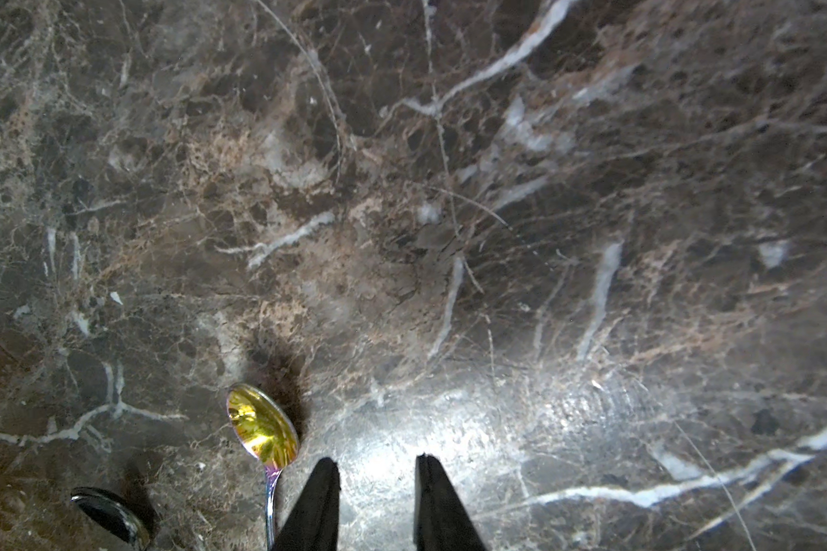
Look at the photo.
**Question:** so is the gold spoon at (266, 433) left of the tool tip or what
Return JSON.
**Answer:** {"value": true}

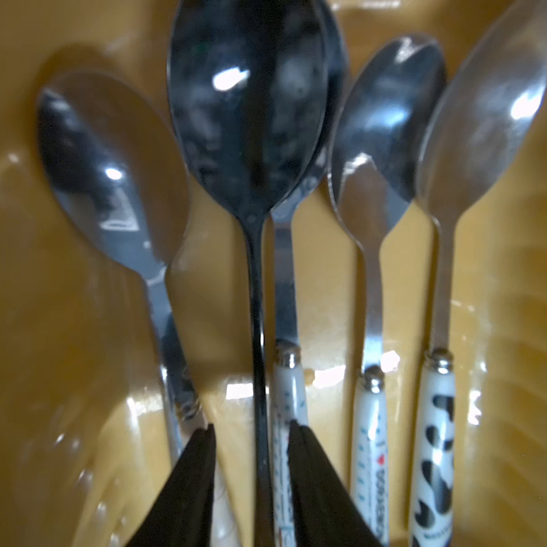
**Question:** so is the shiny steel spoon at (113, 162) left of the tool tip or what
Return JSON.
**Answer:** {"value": true}

